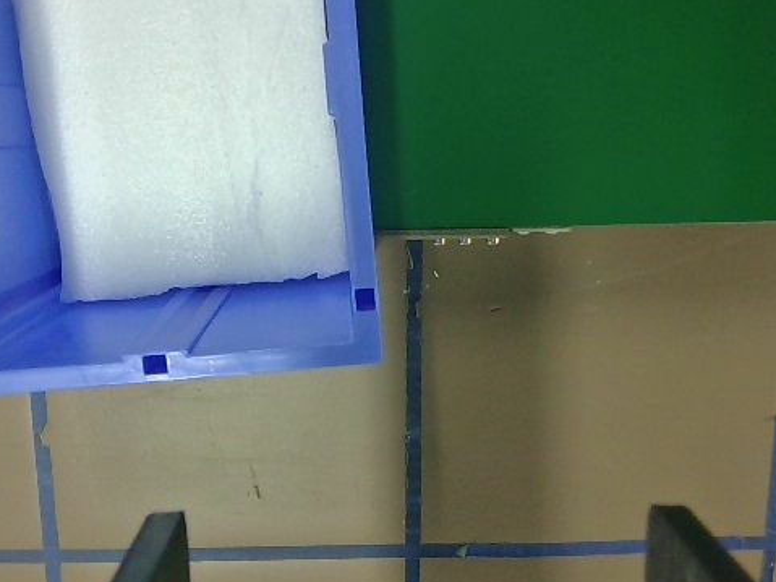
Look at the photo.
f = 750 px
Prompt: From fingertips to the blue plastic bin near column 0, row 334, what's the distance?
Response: 10.9 inches

